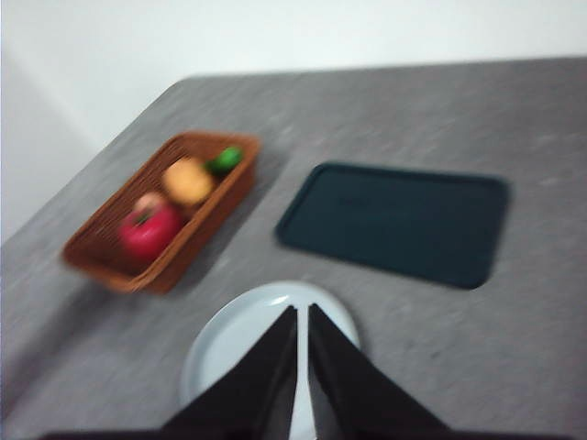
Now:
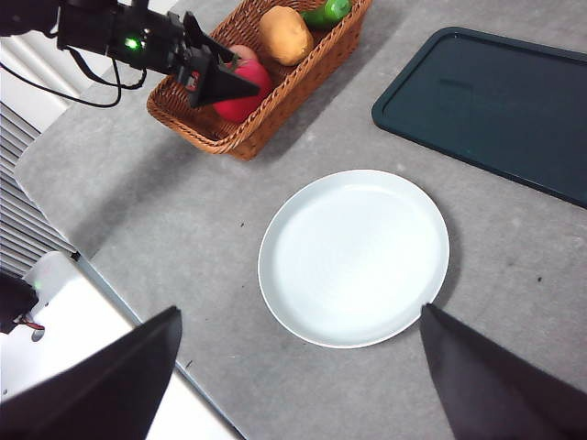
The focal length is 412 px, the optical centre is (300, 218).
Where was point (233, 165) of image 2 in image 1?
[151, 299]
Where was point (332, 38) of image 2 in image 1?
[232, 178]
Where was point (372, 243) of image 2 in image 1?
hidden
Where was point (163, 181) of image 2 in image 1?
[79, 327]
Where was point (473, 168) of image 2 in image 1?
[365, 268]
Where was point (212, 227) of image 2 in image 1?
[133, 366]
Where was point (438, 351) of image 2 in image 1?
on the gripper
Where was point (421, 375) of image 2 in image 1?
out of view
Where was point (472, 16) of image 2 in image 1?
[343, 152]
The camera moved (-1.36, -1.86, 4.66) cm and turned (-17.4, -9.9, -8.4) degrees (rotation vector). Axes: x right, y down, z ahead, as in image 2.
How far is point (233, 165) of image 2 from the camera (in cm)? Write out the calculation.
In image 1: (151, 299)
Lens distortion: small
With the camera's turn undone = (151, 299) rotated by (17.4, 9.9, 8.4) degrees = (228, 156)
Parallax in y = 156 - 165 = -9 px, too small to triangulate
Depth ~ 53.0 cm
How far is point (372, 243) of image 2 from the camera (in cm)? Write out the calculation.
In image 1: hidden, so can't triangulate
Depth ~ 40.3 cm
